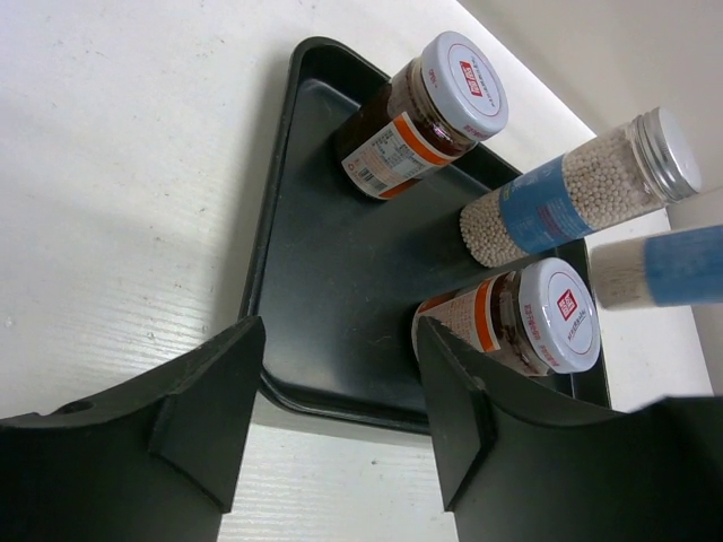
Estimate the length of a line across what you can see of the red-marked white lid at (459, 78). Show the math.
True span: about 5.7 cm
Edges: (434, 41), (495, 133)
Apparent span = sqrt((495 - 434)^2 + (133 - 41)^2) = 110 px
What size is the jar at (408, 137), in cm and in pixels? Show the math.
True span: about 10.4 cm
Edges: (357, 185), (489, 64)
Apparent span = sqrt((489 - 357)^2 + (185 - 64)^2) = 179 px
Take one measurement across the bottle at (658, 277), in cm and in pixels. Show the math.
True span: about 5.4 cm
Edges: (655, 236), (661, 305)
Apparent span = sqrt((661 - 655)^2 + (305 - 236)^2) = 69 px
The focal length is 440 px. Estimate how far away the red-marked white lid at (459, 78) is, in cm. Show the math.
Distance from the camera = focal length * true span / apparent span = 440 * 5.7 / 110 = 22.8 cm
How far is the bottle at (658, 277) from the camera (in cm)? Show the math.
Distance from the camera = focal length * true span / apparent span = 440 * 5.4 / 69 = 34.4 cm
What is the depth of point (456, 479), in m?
0.097
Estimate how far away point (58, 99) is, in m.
0.195
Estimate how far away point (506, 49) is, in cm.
53.0
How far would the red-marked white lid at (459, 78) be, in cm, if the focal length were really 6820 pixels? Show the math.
Distance from the camera = focal length * true span / apparent span = 6820 * 5.7 / 110 = 353.4 cm
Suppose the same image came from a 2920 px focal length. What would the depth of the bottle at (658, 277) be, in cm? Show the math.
Distance from the camera = focal length * true span / apparent span = 2920 * 5.4 / 69 = 228.5 cm
